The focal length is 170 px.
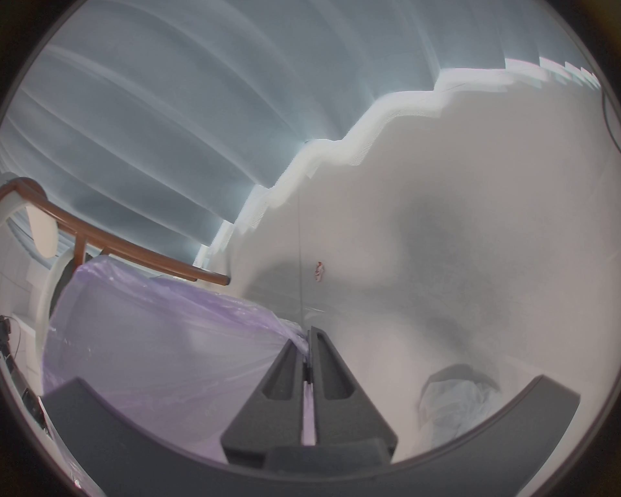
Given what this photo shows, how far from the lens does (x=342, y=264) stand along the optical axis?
23.5 cm

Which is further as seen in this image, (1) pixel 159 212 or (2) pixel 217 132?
(1) pixel 159 212

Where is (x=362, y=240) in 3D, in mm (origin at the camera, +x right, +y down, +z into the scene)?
(72, -11, 230)

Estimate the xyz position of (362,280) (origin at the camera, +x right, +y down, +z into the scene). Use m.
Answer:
(0.065, 0.040, 0.206)

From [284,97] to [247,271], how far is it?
39.0 cm

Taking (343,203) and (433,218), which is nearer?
(433,218)

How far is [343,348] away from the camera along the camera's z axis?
18.2cm

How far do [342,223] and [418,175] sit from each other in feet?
0.45

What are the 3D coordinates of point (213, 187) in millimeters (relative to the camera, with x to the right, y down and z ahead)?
(-270, -169, 418)

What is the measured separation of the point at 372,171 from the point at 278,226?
0.752 ft

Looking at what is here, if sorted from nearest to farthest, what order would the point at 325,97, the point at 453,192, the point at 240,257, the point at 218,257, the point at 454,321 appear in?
the point at 454,321
the point at 453,192
the point at 325,97
the point at 240,257
the point at 218,257

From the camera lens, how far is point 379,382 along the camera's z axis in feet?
0.46

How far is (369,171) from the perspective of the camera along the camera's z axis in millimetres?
274

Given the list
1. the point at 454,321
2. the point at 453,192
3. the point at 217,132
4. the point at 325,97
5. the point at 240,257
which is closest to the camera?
the point at 454,321

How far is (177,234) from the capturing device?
0.59m

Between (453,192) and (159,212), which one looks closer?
(453,192)

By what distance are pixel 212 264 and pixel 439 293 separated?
669mm

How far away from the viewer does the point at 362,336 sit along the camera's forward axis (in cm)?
17.5

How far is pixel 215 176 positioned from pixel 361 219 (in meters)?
0.41

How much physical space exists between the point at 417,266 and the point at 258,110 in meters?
0.42

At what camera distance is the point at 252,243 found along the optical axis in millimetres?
428

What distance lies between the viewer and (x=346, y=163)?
1.066 feet

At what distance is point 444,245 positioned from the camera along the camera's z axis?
15.7 cm
